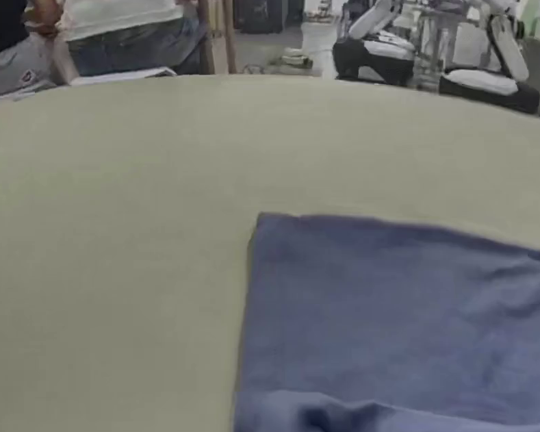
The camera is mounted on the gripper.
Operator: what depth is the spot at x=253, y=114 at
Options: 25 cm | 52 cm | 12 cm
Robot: 52 cm
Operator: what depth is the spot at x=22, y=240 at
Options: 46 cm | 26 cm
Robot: 26 cm
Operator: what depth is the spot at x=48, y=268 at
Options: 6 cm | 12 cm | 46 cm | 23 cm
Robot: 23 cm
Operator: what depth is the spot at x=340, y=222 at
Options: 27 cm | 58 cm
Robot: 27 cm
